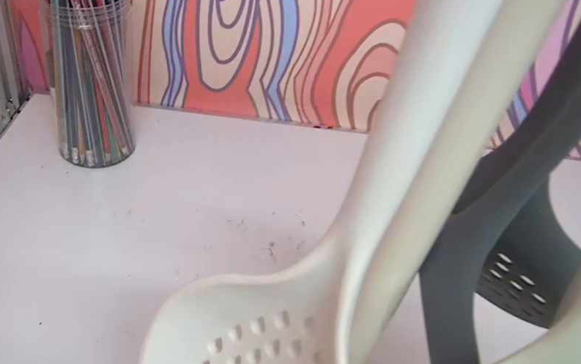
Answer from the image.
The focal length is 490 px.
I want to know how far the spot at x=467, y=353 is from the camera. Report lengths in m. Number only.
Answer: 0.186
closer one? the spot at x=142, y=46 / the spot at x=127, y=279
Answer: spot at x=127, y=279
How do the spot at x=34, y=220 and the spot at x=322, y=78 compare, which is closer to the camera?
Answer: spot at x=34, y=220
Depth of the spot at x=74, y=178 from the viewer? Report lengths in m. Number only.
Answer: 0.463
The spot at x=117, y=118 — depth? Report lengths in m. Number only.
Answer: 0.475
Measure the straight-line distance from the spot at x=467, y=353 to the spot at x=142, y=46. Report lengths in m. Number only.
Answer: 0.516
